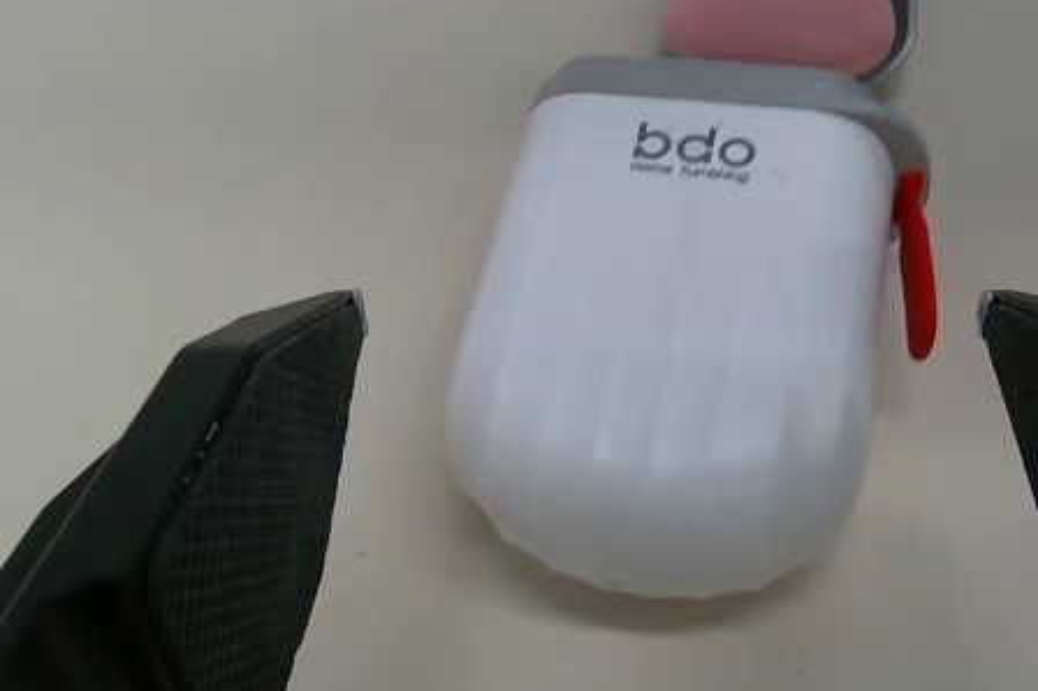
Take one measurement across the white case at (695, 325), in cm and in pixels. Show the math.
True span ≈ 5.9 cm
Opposite edges: (480, 281), (872, 362)
Span in the image = sqrt((872 - 480)^2 + (362 - 281)^2) = 400 px
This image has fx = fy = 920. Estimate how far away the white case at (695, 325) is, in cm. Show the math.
Distance from the camera = focal length * true span / span in the image = 920 * 5.9 / 400 = 13.6 cm
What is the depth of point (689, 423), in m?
0.120
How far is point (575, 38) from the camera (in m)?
0.208
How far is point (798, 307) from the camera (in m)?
0.129
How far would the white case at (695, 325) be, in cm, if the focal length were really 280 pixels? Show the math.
Distance from the camera = focal length * true span / span in the image = 280 * 5.9 / 400 = 4.1 cm
